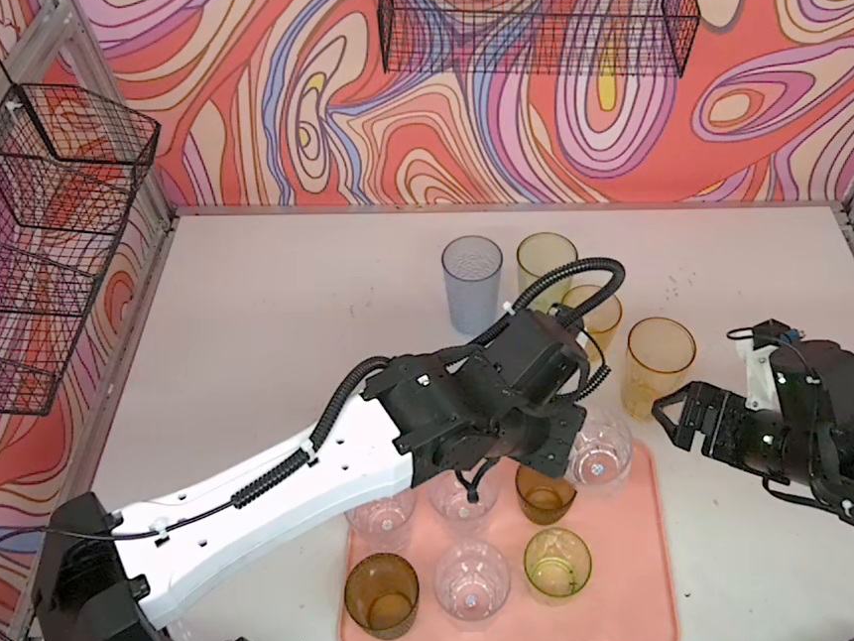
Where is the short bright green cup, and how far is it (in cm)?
(557, 564), 85.0 cm
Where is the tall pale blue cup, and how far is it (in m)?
(471, 264), 1.044 m
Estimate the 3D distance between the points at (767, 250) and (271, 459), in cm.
96.5
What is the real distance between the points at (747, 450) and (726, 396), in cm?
5.3
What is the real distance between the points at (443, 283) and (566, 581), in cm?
41.1
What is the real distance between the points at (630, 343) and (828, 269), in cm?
45.1
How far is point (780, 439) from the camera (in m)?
0.64
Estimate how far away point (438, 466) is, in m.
0.50
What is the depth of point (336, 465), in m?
0.47
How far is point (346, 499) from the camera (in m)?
0.48
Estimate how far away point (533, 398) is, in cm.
56.2
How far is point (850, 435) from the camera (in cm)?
57.6
